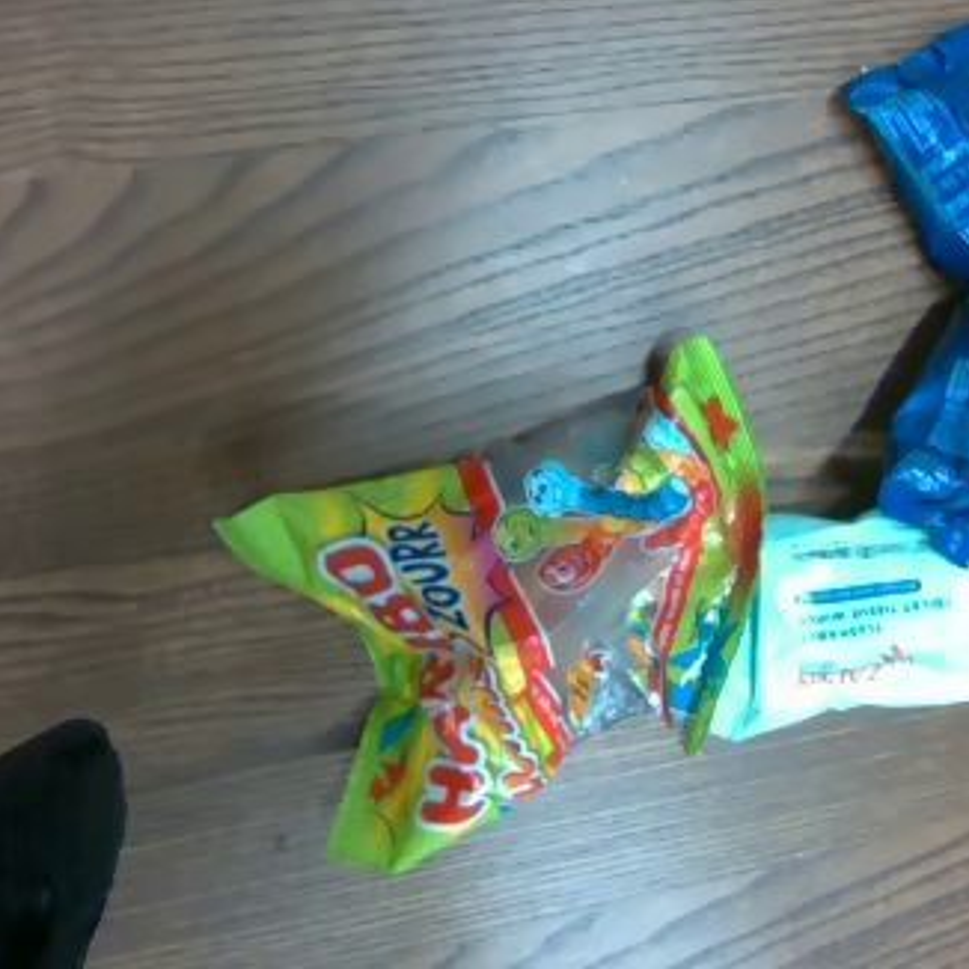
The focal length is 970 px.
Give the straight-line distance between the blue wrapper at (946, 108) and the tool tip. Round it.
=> 28 cm.
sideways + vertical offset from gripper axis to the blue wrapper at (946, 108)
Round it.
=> Right by 11 cm, then up by 3 cm.
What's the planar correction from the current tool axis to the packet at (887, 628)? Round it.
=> Right by 9 cm, then down by 13 cm.
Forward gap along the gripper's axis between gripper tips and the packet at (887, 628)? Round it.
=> 20 cm.
